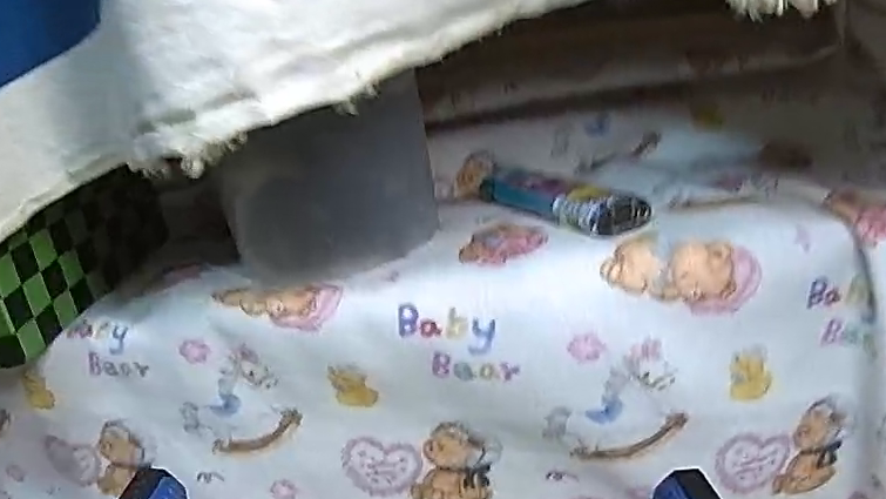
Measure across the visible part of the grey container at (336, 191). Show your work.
Real span ~ 7.5 cm
Edge pixels: (231, 233), (429, 154)
Apparent span = sqrt((429 - 231)**2 + (233 - 154)**2) = 213 px
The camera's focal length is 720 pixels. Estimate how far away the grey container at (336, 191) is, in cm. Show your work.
Distance = focal length * real span / apparent span = 720 * 7.5 / 213 = 25.4 cm
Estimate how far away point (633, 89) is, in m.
0.298
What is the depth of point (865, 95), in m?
0.273
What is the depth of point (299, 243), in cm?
24.1
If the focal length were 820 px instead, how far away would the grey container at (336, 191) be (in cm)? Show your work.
Distance = focal length * real span / apparent span = 820 * 7.5 / 213 = 28.9 cm
